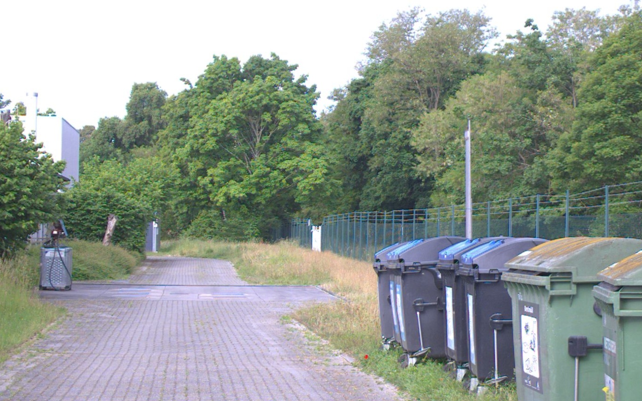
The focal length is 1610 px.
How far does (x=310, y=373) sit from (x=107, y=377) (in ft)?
7.65

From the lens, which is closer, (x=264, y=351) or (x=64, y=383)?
(x=64, y=383)

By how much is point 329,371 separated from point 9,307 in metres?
6.99

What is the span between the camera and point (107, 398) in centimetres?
1494

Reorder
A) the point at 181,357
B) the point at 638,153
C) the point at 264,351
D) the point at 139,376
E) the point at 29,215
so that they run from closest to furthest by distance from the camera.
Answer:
the point at 139,376 < the point at 181,357 < the point at 264,351 < the point at 29,215 < the point at 638,153

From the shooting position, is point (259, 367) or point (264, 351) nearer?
point (259, 367)

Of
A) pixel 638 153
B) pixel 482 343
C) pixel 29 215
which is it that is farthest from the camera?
pixel 638 153

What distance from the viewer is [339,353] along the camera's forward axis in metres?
21.6

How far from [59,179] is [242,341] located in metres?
14.6

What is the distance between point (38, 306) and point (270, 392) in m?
13.7

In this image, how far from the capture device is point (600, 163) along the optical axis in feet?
223

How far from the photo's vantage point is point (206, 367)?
1869 cm

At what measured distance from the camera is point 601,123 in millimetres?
72375

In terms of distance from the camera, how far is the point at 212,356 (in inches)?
802

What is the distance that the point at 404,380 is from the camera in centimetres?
1653

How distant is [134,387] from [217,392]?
114cm

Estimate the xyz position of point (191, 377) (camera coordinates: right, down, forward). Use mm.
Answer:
(-1359, 1853, 16956)

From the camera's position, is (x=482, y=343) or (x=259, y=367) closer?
(x=482, y=343)

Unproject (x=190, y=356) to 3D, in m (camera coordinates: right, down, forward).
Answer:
(-1.64, 1.96, 20.29)

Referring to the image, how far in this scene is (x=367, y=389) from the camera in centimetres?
1622

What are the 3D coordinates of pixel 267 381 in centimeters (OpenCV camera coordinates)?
(-56, 187, 1672)

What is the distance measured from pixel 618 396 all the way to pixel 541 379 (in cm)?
227

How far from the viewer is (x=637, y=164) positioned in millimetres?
66985
